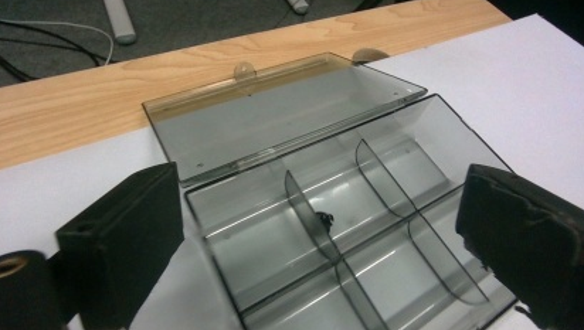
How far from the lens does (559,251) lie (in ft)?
0.200

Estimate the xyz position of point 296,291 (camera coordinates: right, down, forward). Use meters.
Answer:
(0.003, 0.072, 0.175)

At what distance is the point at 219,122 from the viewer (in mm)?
218

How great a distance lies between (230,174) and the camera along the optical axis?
6.42 inches

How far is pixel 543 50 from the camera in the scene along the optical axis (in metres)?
0.349

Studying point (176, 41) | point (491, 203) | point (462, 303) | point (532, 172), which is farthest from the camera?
point (176, 41)

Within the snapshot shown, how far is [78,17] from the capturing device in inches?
48.96

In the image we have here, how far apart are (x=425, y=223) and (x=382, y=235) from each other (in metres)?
0.031

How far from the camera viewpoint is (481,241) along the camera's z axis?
0.083 meters

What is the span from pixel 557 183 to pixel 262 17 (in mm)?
1356

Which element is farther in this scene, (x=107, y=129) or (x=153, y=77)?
(x=153, y=77)

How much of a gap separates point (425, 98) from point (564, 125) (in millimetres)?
178

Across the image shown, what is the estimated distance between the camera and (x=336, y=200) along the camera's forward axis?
20.8cm

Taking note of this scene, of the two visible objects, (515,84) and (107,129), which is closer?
(107,129)

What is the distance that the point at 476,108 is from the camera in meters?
0.282

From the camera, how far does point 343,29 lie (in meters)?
0.353

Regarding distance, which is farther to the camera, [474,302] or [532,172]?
[532,172]

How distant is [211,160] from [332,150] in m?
0.078

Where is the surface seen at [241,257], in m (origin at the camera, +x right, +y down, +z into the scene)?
(-0.030, 0.054, 0.181)

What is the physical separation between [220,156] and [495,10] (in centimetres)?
45.3

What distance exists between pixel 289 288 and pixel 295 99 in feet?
0.443

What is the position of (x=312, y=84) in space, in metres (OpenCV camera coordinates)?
(0.017, -0.066, 0.253)

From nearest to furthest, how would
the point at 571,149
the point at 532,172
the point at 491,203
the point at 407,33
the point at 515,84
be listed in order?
the point at 491,203, the point at 532,172, the point at 571,149, the point at 515,84, the point at 407,33
